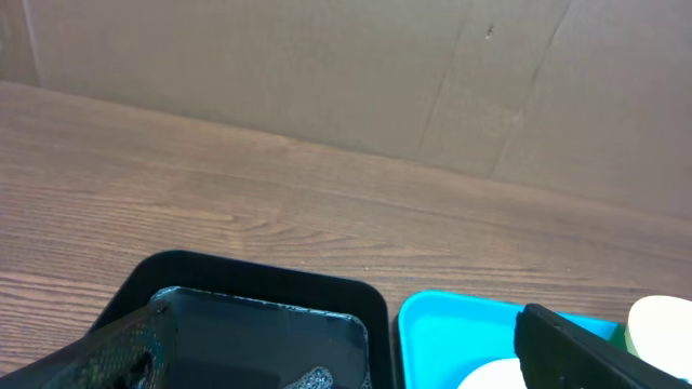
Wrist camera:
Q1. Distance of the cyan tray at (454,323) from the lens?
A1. 32.3cm

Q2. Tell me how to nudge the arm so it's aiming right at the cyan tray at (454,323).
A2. 10.0cm right, 17.7cm down

